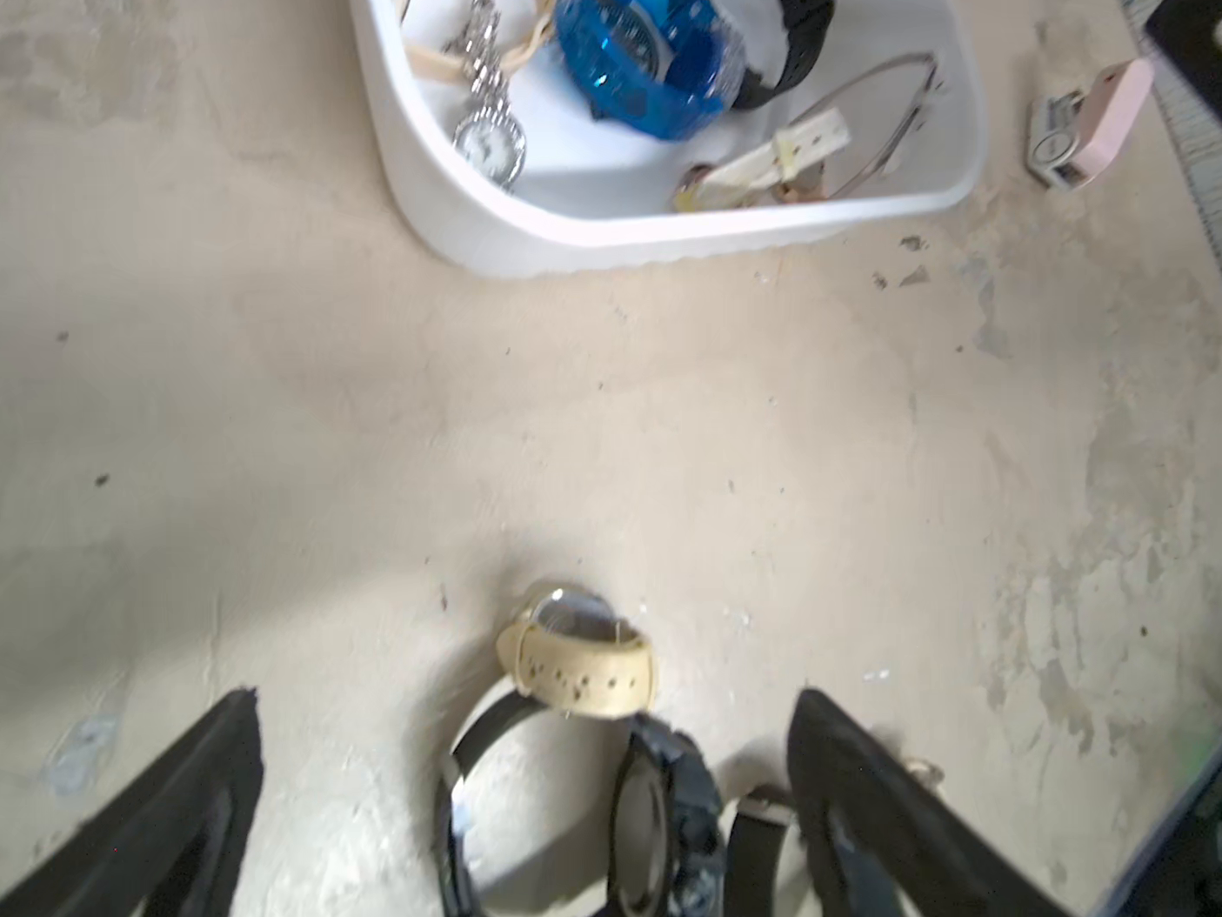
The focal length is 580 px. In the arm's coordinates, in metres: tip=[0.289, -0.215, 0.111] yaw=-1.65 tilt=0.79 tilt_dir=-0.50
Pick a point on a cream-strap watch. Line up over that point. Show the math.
Cream-strap watch: at (580, 658)
Where the gripper would land: (412, 631)
Offset right in the image ≈ 0.033 m
Offset up in the image ≈ -0.001 m
Image right, in the arm's axes = (cos(yaw), sin(yaw)) = (cos(-1.65), sin(-1.65)) = (-0.079, -0.997)
Image up, in the arm's axes = (-sin(yaw), cos(yaw)) = (0.997, -0.079)
Move = offset right * image right + offset up * image up = 0.033 * (-0.079, -0.997) + (-0.001) * (0.997, -0.079) = (-0.004, -0.033) m
Goal = tip + move = (0.289, -0.215) + (-0.004, -0.033) = (0.285, -0.248) m
Length of the move = sqrt((-0.004)^2 + (-0.033)^2) = 0.033 m
Already lined up (within 0.02 m)? 0.033 >= 0.02, so no
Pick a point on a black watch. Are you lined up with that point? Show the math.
Black watch: at (661, 818)
Where the gripper would land: (412, 631)
Offset right in the image ≈ 0.062 m
Offset up in the image ≈ -0.043 m
Image right, in the arm's axes = (cos(yaw), sin(yaw)) = (cos(-1.65), sin(-1.65)) = (-0.079, -0.997)
Image up, in the arm's axes = (-sin(yaw), cos(yaw)) = (0.997, -0.079)
Move = offset right * image right + offset up * image up = 0.062 * (-0.079, -0.997) + (-0.043) * (0.997, -0.079) = (-0.048, -0.058) m
Goal = tip + move = (0.289, -0.215) + (-0.048, -0.058) = (0.241, -0.273) m
Length of the move = sqrt((-0.048)^2 + (-0.058)^2) = 0.075 m
Lined up (within 0.02 m)? 0.075 >= 0.02, so no
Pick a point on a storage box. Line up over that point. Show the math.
Storage box: at (625, 239)
Where the gripper would land: (412, 631)
Offset right in the image ≈ 0.037 m
Offset up in the image ≈ 0.097 m
Image right, in the arm's axes = (cos(yaw), sin(yaw)) = (cos(-1.65), sin(-1.65)) = (-0.079, -0.997)
Image up, in the arm's axes = (-sin(yaw), cos(yaw)) = (0.997, -0.079)
Move = offset right * image right + offset up * image up = 0.037 * (-0.079, -0.997) + 0.097 * (0.997, -0.079) = (0.094, -0.045) m
Goal = tip + move = (0.289, -0.215) + (0.094, -0.045) = (0.383, -0.260) m
Length of the move = sqrt(0.094^2 + (-0.045)^2) = 0.104 m
Already lined up (within 0.02 m)? 0.104 >= 0.02, so no
